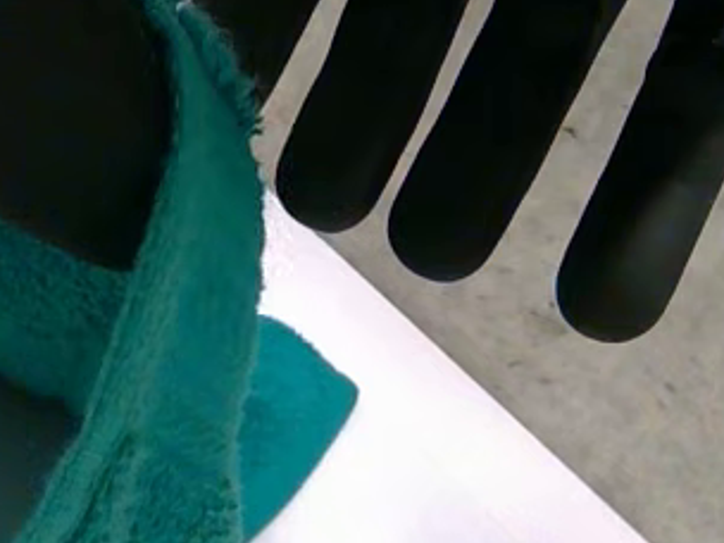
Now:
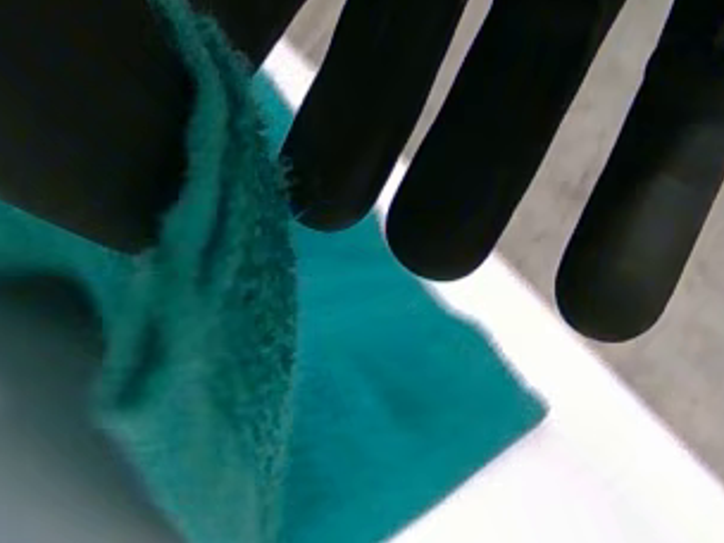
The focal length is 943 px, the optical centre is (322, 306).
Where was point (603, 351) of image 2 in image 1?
[583, 470]
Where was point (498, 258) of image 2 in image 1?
[477, 385]
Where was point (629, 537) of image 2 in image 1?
out of view
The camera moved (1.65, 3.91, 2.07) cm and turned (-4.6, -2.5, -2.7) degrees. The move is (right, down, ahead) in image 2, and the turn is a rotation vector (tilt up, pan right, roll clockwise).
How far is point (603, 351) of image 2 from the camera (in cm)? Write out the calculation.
Same point in image 1: (583, 470)
Lens distortion: small
Corrected for the turn = (583, 470) rotated by (4.6, 2.5, 2.7) degrees = (618, 408)
Parallax in y = 408 − 351 = 57 px
Pixels from centre = 408 − 306 = 102 px
Depth = (focal length × move down − pixels from centre × move ahead) ÷ parallax = (943 × 3.91 − 102 × 2.07) ÷ 57 = (3687.13 − 211.14) ÷ 57 = 3475.99 ÷ 57 = 61.0 cm
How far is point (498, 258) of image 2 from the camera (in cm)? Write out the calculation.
Same point in image 1: (477, 385)
Lens distortion: small
Corrected for the turn = (477, 385) rotated by (4.6, 2.5, 2.7) degrees = (517, 318)
Parallax in y = 318 − 258 = 60 px
Pixels from centre = 318 − 306 = 12 px
Depth = (focal length × move down − pixels from centre × move ahead) ÷ parallax = (943 × 3.91 − 12 × 2.07) ÷ 60 = (3687.13 − 24.84) ÷ 60 = 3662.29 ÷ 60 = 61.0 cm
